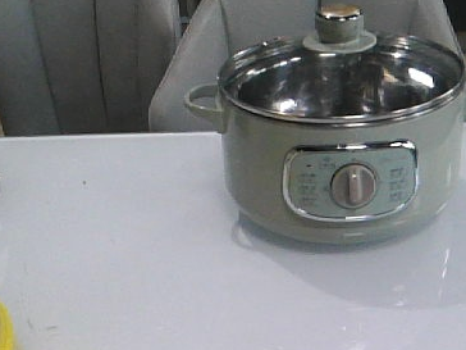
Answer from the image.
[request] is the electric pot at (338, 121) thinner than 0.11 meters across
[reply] no
